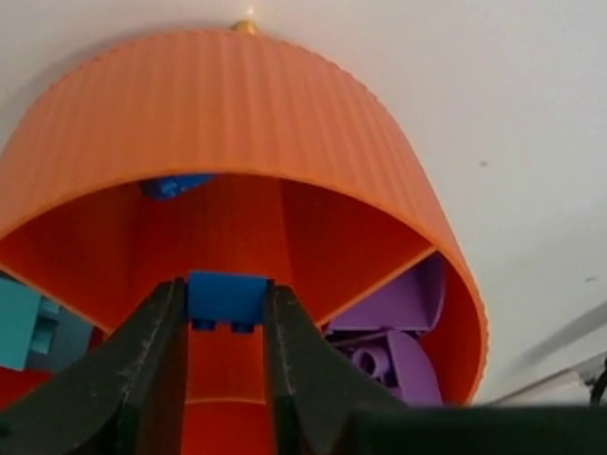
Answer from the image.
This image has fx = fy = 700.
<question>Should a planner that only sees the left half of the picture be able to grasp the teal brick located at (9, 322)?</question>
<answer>yes</answer>
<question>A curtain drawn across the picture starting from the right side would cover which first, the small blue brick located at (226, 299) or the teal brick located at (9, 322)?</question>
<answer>the small blue brick</answer>
